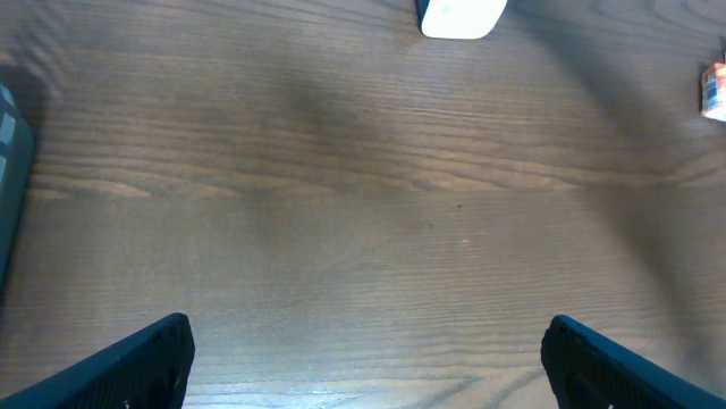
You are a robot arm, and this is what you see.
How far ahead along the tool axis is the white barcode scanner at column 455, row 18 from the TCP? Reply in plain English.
Measured along the approach axis, the fingertips are short of the white barcode scanner at column 455, row 18 by 0.382 meters.

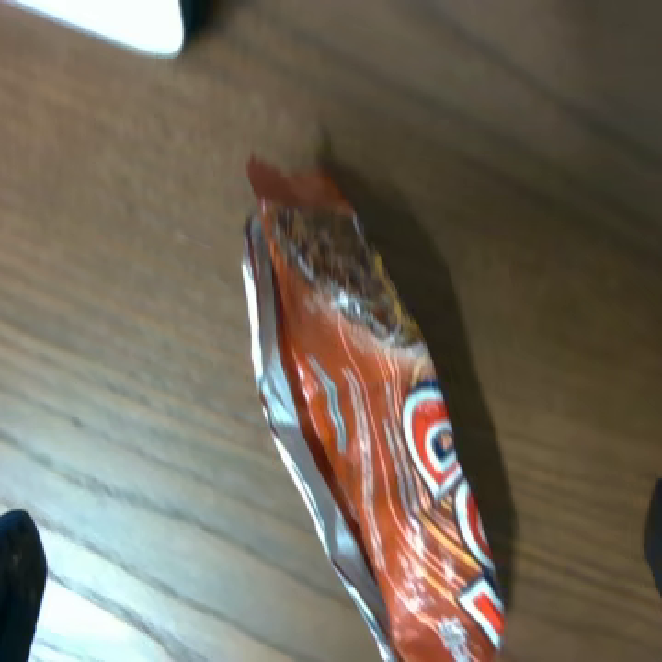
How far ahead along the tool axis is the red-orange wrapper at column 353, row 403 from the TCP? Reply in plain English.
Measured along the approach axis, the fingertips are short of the red-orange wrapper at column 353, row 403 by 0.078 meters.

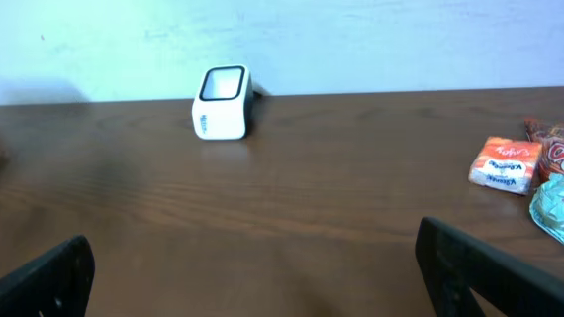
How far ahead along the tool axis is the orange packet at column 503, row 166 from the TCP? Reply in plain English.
Measured along the approach axis, the fingertips are short of the orange packet at column 503, row 166 by 0.230 meters.

